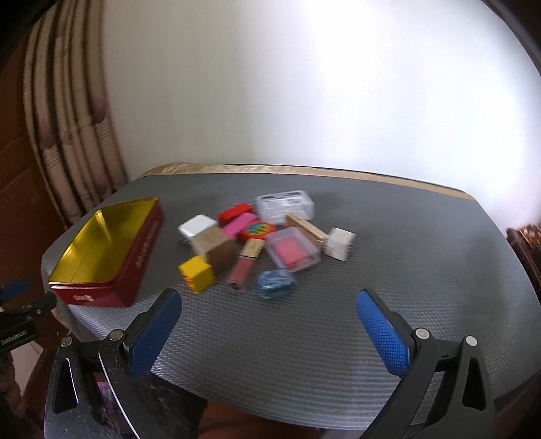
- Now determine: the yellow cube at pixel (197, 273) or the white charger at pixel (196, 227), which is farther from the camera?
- the white charger
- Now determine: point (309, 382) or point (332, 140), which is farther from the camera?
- point (332, 140)
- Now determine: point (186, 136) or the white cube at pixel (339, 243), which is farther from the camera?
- point (186, 136)
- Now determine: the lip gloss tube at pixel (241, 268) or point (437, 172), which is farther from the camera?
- point (437, 172)
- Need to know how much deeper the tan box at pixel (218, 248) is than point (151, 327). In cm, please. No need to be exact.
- around 18 centimetres
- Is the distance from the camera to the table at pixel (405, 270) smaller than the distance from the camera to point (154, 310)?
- no
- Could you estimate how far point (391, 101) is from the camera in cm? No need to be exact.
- around 39 centimetres
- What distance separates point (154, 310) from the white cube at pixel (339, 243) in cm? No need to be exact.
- around 23 centimetres
